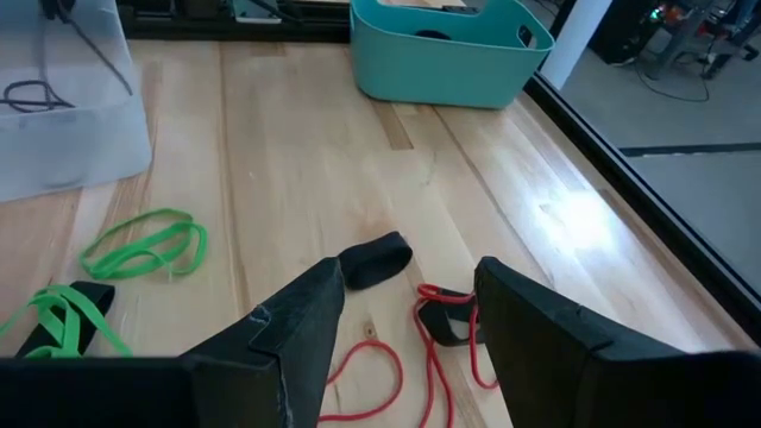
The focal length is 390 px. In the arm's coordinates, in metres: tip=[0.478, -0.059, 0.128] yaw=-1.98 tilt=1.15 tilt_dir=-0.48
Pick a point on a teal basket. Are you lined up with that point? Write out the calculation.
Teal basket: pixel (469, 70)
Going straight down, the gripper lands at: (360, 420)
Error right in the picture ≈ 0.088 m
Error up in the picture ≈ 0.300 m
Picture right, in the arm's axes = (cos(yaw), sin(yaw)) = (cos(-1.98), sin(-1.98)) = (-0.398, -0.917)
Picture up, in the arm's axes = (-sin(yaw), cos(yaw)) = (0.917, -0.398)
Move = error right × picture right + error up × picture up = 0.088 × (-0.398, -0.917) + 0.300 × (0.917, -0.398) = (0.240, -0.200) m
New position = tip + move = (0.478, -0.059) + (0.240, -0.200) = (0.718, -0.259) m
Distance to move = √(0.240² + (-0.200)²) = 0.312 m
Lined up (within 0.02 m)? 0.312 ≥ 0.02, so no
